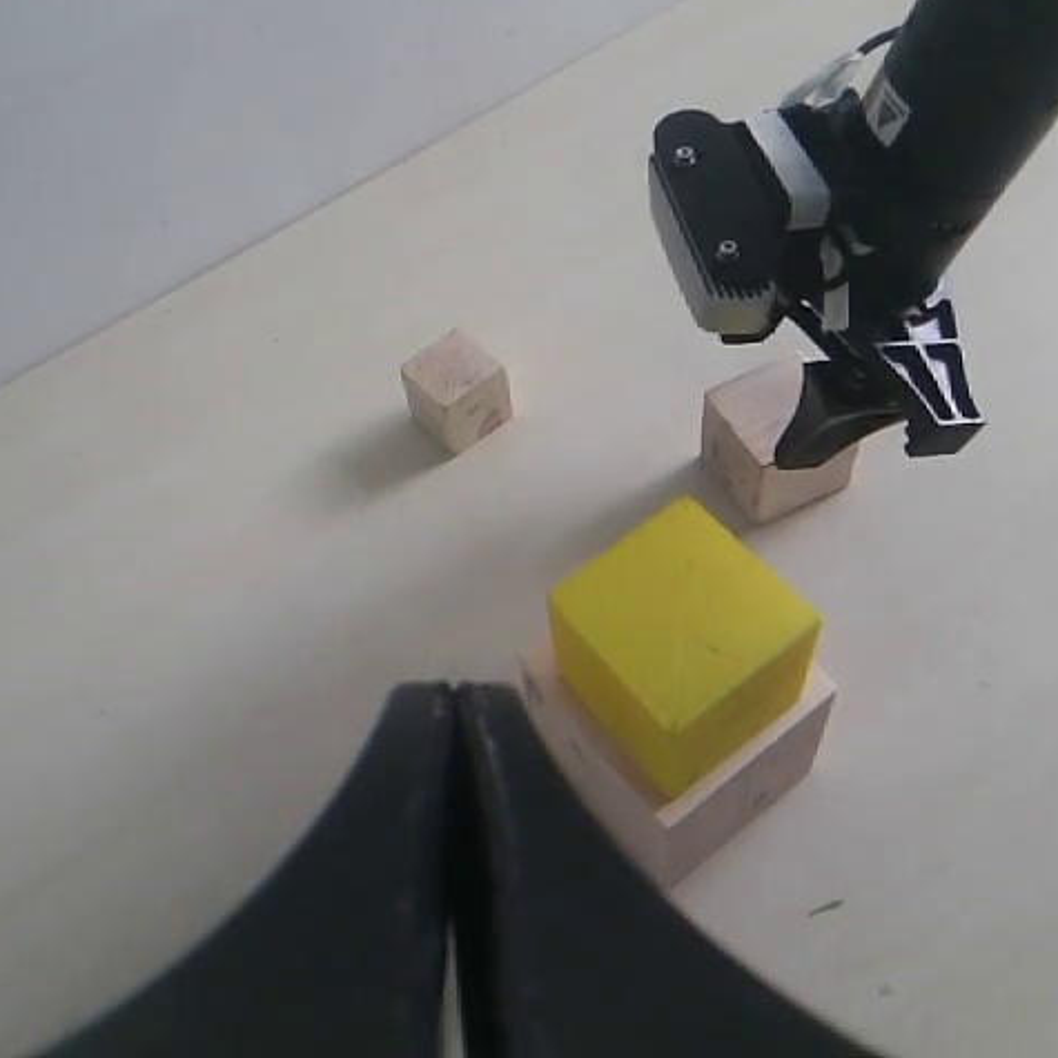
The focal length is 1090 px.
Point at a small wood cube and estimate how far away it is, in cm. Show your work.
Pixel: (457, 388)
Edge pixels: (427, 346), (486, 434)
Size in the image = sqrt((486 - 427)**2 + (434 - 346)**2) = 106 px
Physical size ~ 5.4 cm
Depth = focal length * physical size / size in the image = 1090 * 5.4 / 106 = 55.5 cm
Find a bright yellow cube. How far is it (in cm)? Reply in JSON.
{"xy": [680, 631], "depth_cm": 33.2}
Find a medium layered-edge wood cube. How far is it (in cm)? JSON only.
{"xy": [751, 442], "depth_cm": 48.1}
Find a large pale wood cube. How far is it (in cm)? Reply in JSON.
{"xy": [751, 774], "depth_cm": 38.3}
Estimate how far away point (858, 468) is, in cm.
52.2
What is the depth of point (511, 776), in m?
0.09
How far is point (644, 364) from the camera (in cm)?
57.9
